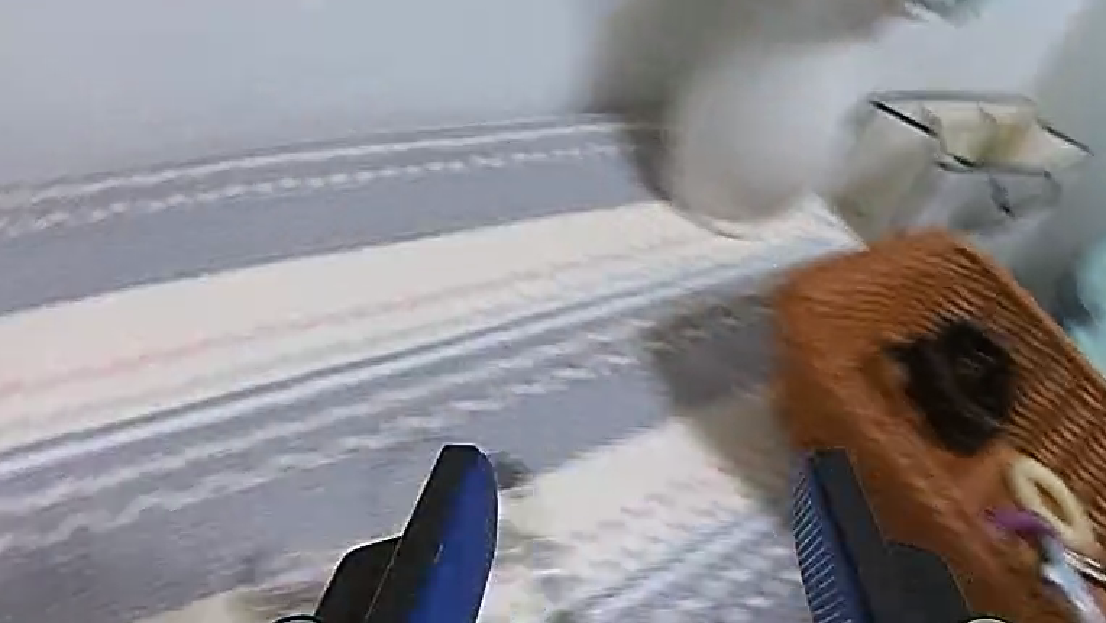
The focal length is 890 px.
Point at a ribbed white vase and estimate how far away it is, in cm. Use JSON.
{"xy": [763, 110], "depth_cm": 45.6}
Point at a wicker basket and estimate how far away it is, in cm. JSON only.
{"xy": [853, 306], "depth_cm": 42.8}
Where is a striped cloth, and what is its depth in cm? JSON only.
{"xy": [39, 365], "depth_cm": 26.2}
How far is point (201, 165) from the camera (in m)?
0.35
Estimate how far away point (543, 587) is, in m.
0.30
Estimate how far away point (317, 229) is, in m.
0.37
